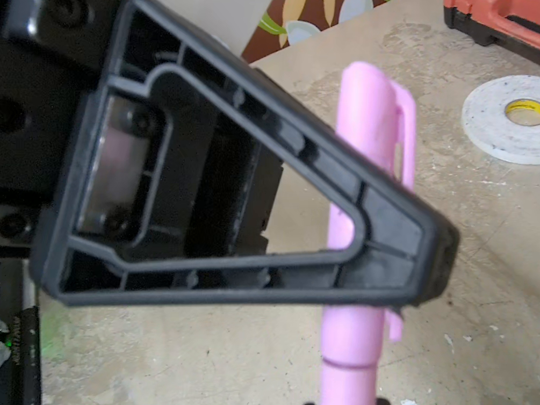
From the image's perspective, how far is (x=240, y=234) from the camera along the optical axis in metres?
0.11

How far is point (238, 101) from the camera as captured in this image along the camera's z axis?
2.95 inches

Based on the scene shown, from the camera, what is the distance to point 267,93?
0.241 feet

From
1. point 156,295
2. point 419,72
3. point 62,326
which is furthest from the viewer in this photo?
point 419,72

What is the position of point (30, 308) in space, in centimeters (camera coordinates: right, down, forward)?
(-20.3, 8.7, 35.3)

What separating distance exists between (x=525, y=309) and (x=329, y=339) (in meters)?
0.23

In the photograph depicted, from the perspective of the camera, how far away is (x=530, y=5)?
1.226 feet

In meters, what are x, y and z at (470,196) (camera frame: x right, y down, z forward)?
(0.175, -0.005, 0.293)

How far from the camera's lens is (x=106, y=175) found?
86 millimetres

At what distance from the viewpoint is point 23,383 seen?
30.5 cm

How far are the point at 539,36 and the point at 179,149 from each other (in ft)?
1.39

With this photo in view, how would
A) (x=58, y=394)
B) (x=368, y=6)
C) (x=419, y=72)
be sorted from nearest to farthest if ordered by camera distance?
(x=58, y=394) < (x=419, y=72) < (x=368, y=6)

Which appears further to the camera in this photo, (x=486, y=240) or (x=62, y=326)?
(x=62, y=326)

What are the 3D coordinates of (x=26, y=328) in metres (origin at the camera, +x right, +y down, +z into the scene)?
(-0.198, 0.100, 0.338)

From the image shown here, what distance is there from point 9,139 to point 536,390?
10.55 inches

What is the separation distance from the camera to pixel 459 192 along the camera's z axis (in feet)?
0.98

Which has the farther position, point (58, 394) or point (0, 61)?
point (58, 394)

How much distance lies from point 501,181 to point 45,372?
15.72 inches

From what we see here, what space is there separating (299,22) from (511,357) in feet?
1.74

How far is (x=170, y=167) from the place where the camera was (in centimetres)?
8.8

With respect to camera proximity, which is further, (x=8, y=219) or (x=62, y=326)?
(x=62, y=326)

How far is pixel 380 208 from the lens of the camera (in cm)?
6.3

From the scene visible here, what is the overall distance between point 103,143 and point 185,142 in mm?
16
